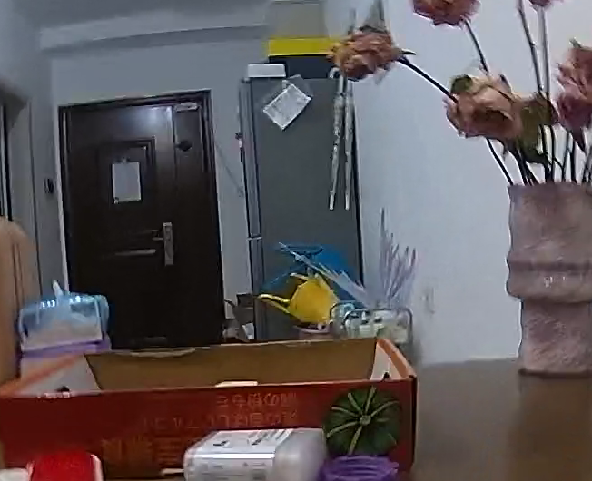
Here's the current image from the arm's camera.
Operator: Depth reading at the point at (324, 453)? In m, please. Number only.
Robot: 0.4
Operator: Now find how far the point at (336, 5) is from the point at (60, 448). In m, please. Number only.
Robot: 3.4
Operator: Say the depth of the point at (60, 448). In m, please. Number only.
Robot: 0.5
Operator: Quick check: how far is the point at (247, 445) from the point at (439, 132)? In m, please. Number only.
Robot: 1.7
